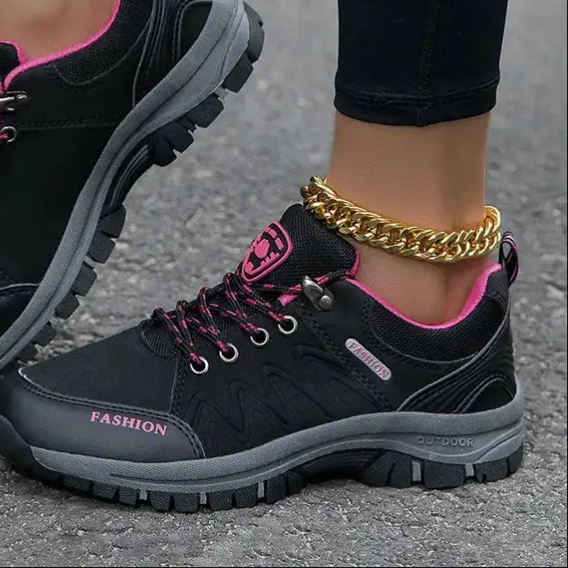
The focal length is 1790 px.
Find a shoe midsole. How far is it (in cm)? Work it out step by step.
Pixel: (316, 443)
Endpoints: (37, 461), (522, 425)
Span in pixels = sqrt((522 - 37)**2 + (461 - 425)**2) = 486 px
True span ~ 23.5 cm
Depth = focal length * true span / span in pixels = 1790 * 23.5 / 486 = 86.6 cm
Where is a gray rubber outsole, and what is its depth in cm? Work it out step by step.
Pixel: (293, 458)
Endpoints: (8, 458), (521, 445)
Span in pixels = sqrt((521 - 8)**2 + (458 - 445)**2) = 513 px
True span ~ 24.8 cm
Depth = focal length * true span / span in pixels = 1790 * 24.8 / 513 = 86.5 cm
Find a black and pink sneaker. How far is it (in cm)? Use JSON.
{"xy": [272, 388], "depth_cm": 86.2}
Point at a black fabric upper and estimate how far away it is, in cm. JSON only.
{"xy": [291, 362], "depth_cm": 86.3}
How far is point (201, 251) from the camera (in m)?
1.158
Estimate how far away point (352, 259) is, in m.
0.855
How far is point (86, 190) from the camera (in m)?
0.965
